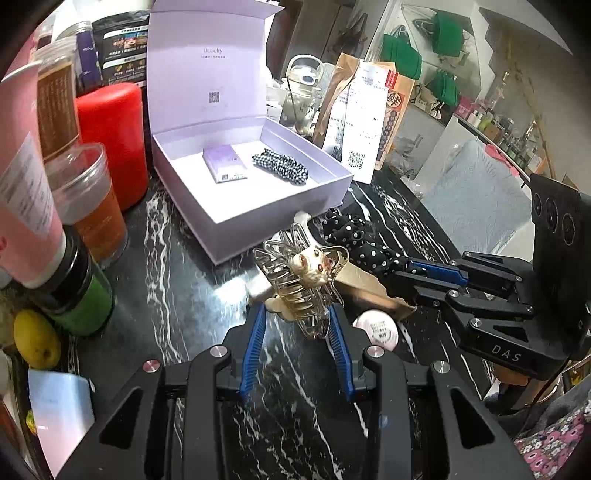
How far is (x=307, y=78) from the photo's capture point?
0.444 meters

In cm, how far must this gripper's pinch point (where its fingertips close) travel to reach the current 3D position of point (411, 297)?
8.0

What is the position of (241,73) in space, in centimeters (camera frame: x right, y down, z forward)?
(-9.3, -30.9, 30.0)

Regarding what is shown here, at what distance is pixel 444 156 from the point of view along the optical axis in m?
1.361

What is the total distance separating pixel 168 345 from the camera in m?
0.161

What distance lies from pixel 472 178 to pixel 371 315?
2.940 feet

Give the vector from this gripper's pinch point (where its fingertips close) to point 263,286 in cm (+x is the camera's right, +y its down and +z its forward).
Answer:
(-2.6, -0.4, 5.8)

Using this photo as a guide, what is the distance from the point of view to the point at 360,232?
5.99 inches

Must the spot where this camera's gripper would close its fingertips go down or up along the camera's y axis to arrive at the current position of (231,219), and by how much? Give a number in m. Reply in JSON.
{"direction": "up", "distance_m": 0.062}

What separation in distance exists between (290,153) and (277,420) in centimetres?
38.9

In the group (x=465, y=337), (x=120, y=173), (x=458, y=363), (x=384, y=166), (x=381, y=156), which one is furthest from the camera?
(x=384, y=166)

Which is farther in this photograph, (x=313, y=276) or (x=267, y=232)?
(x=267, y=232)

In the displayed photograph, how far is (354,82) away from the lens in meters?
0.333

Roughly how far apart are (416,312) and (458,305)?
0.167 metres

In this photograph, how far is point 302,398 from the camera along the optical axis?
0.539ft

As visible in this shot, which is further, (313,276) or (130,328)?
(130,328)

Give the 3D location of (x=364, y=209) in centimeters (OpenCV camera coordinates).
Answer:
(11.8, -6.7, 36.3)

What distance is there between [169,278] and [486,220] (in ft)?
3.360

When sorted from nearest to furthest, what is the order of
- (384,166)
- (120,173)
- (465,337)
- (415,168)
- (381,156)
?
1. (465,337)
2. (120,173)
3. (381,156)
4. (384,166)
5. (415,168)

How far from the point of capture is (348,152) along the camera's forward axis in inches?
15.22

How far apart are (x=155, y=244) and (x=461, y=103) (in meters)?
2.073

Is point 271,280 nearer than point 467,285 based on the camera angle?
Yes

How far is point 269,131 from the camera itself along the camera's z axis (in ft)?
1.286

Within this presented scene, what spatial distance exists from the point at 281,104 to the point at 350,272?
16.04 inches

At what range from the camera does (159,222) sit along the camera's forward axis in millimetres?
238

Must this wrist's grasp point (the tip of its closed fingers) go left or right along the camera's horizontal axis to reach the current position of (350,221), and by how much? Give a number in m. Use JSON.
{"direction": "right", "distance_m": 0.040}

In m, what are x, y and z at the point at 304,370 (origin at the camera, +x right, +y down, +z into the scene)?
(0.009, 0.107, 0.181)
